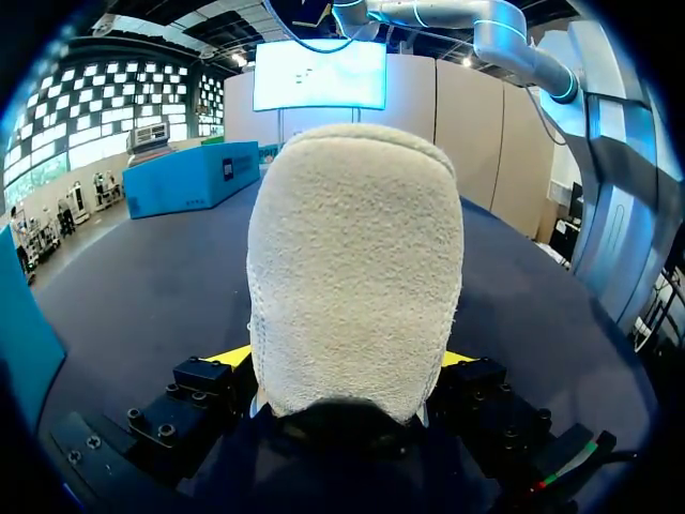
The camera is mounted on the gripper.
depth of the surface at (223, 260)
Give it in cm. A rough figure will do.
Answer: I'd estimate 24 centimetres.
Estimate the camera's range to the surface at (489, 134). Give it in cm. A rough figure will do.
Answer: Its depth is about 170 centimetres.
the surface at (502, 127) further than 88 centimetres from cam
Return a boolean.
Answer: true
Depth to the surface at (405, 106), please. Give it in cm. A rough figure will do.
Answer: Roughly 170 centimetres.
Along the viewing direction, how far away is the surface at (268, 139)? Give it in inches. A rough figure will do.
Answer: Maybe 81 inches.
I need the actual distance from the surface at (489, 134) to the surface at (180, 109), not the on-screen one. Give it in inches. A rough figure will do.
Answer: Straight line: 267 inches.
